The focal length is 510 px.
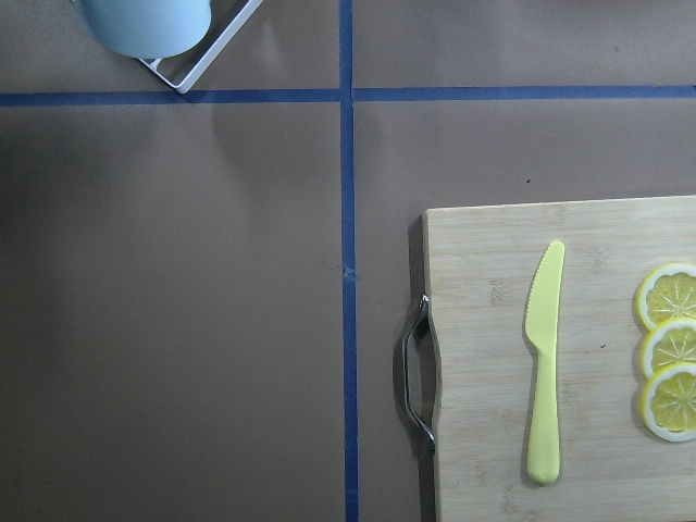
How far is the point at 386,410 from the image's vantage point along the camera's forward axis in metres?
0.37

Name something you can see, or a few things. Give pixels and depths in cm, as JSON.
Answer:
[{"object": "yellow knife", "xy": [545, 364], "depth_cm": 36.3}]

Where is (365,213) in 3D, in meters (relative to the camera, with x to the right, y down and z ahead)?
(0.013, -0.037, 0.376)

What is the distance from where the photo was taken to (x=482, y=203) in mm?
378

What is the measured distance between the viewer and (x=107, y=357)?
370 millimetres

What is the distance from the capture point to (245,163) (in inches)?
14.78

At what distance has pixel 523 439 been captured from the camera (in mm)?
363

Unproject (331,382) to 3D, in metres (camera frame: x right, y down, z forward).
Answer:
(-0.013, 0.087, 0.374)

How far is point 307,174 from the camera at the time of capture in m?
0.38

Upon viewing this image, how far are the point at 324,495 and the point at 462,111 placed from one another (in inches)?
11.91

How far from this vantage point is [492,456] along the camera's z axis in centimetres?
36.3

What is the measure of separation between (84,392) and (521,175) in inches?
14.16

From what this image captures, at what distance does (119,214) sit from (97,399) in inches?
5.36

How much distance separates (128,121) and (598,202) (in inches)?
13.78

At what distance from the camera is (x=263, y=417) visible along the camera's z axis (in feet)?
1.22
